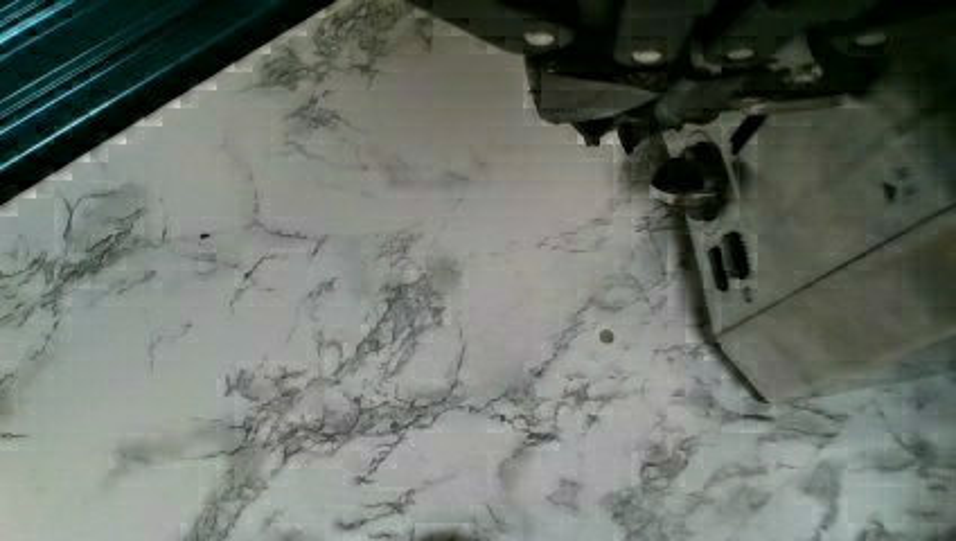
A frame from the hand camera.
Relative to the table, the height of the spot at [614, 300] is 0.000m.
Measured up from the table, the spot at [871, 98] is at 0.146m.
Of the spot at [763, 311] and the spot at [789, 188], the spot at [763, 311] is lower.
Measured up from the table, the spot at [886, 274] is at 0.127m.
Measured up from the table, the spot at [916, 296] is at 0.130m.
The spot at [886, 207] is 0.138m above the table.
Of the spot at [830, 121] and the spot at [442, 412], the spot at [442, 412] is lower.
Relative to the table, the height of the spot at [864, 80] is 0.146m.
